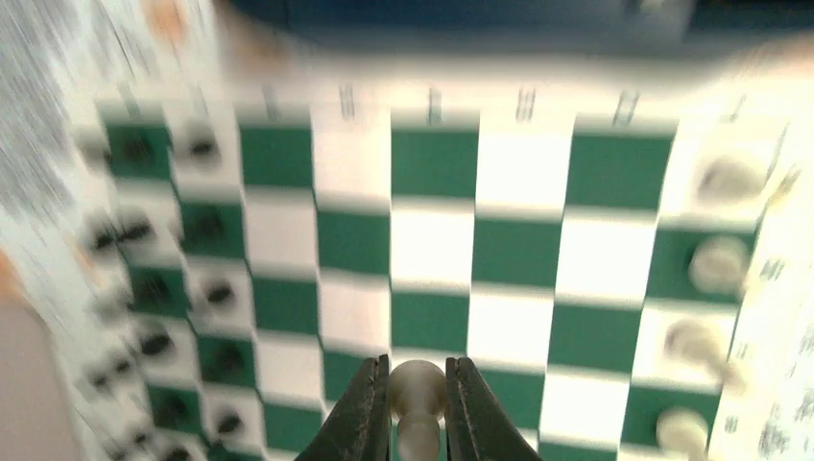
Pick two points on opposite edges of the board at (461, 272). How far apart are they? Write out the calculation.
True size: about 28.7 cm
Edges: (109, 271), (687, 273)
Apparent size = sqrt((687 - 109)^2 + (273 - 271)^2) = 578 px
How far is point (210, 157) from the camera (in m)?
0.199
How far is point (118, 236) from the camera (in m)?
0.221
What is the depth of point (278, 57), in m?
0.182
